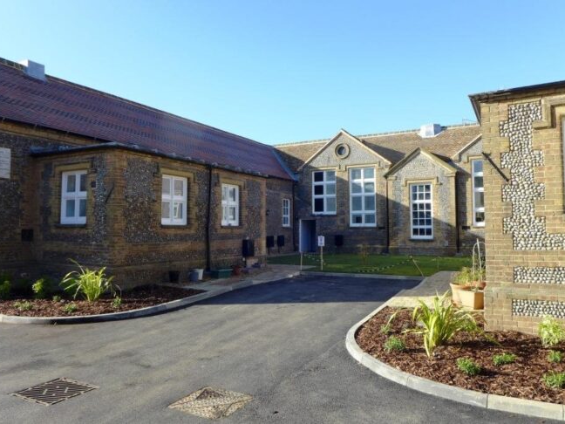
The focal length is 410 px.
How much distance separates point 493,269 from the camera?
24.5 feet

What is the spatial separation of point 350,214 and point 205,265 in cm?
1541

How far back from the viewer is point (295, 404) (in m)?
4.79

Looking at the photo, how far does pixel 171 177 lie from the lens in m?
14.3

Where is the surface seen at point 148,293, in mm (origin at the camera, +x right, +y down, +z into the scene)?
(-3862, 2350, 11826)

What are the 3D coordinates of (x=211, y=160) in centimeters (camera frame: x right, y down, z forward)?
(-378, -276, 2183)

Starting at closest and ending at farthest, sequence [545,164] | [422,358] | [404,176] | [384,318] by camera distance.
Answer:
[422,358] < [545,164] < [384,318] < [404,176]

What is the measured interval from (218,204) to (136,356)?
9.83 metres

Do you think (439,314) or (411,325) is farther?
(411,325)

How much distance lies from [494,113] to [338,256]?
18.8m

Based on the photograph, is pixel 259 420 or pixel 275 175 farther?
pixel 275 175

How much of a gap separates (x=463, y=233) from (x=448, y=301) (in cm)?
1735

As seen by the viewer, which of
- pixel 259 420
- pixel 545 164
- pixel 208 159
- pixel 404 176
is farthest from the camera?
pixel 404 176

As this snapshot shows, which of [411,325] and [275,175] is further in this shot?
[275,175]

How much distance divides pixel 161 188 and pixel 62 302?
471 centimetres

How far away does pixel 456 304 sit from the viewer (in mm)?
9451

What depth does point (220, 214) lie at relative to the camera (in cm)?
1625

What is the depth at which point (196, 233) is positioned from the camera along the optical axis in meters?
15.1

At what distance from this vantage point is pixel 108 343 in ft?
24.3

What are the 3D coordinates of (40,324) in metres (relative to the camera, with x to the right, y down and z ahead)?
(-5.25, 2.45, 8.87)

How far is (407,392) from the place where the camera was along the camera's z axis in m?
5.12

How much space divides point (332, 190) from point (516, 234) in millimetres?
22416

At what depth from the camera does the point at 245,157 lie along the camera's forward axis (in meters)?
27.2
